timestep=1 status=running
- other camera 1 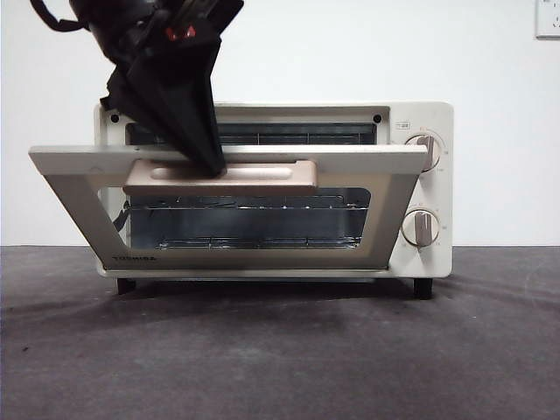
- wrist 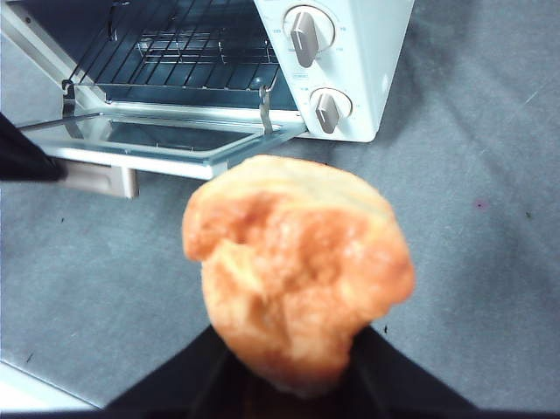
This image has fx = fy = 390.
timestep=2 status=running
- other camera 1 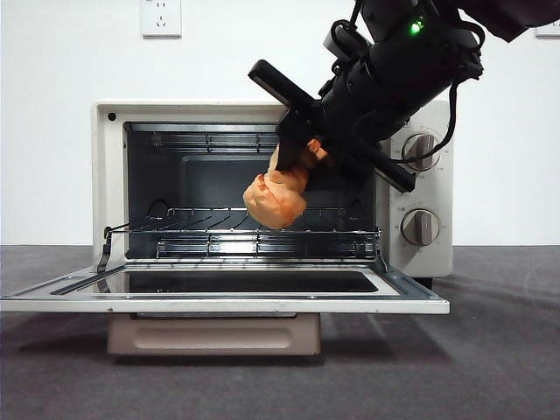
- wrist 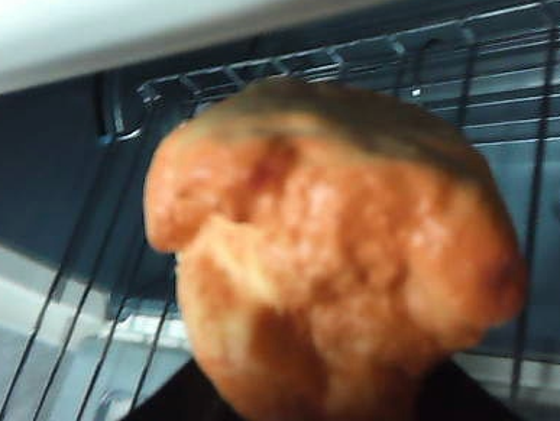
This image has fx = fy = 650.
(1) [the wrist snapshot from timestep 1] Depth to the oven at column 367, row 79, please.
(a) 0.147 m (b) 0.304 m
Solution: (b)
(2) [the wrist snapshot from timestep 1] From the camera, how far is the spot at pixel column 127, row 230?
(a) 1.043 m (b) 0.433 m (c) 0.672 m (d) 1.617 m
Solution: (b)
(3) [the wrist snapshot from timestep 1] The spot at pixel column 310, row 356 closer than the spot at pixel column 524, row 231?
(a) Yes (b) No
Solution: (a)
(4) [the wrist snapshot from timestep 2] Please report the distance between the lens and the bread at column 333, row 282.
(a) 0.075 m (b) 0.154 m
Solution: (a)
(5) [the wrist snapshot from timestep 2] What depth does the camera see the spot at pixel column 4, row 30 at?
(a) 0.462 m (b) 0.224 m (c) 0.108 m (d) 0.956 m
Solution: (c)
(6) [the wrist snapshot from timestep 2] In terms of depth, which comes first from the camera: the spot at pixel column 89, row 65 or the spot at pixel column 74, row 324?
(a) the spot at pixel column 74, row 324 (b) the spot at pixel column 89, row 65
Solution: (b)
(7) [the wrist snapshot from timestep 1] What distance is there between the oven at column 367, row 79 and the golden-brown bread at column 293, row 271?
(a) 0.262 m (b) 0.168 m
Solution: (a)
